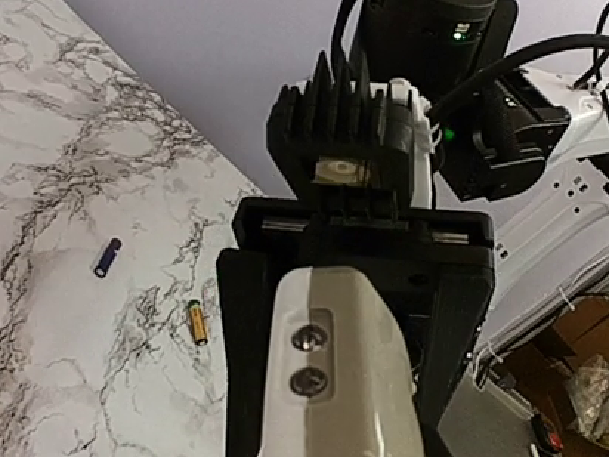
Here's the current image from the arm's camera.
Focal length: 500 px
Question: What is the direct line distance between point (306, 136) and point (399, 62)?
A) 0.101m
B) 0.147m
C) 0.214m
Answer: A) 0.101m

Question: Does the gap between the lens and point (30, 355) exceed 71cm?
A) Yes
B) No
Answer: B) No

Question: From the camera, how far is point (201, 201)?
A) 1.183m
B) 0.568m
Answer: B) 0.568m

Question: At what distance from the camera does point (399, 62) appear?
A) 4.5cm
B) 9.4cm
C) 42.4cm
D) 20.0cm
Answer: D) 20.0cm

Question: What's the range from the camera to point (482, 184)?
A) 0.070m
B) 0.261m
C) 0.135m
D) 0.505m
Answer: B) 0.261m

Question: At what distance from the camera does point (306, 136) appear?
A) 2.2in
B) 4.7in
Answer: B) 4.7in

